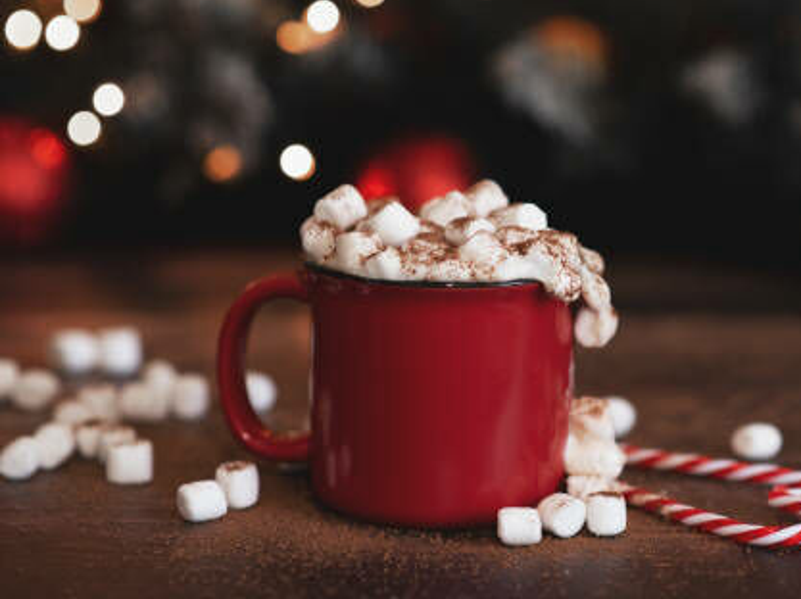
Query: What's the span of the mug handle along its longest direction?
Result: 5.7 cm
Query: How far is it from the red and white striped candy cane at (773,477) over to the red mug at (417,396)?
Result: 13.6 cm
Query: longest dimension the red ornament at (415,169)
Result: 6.4 cm
